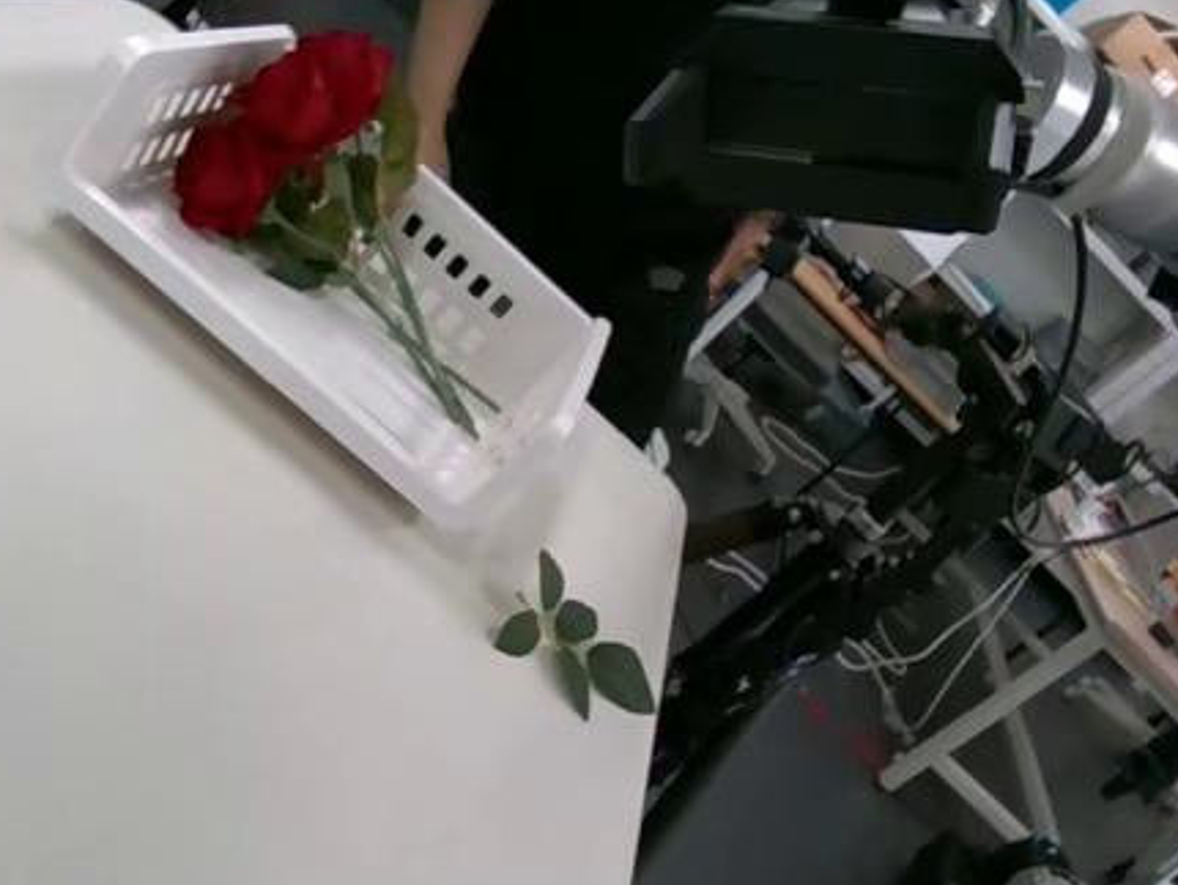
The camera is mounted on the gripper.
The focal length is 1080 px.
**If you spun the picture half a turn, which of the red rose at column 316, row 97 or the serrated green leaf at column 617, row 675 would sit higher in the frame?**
the serrated green leaf

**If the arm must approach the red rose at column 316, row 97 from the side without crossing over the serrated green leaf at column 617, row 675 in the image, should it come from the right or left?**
left

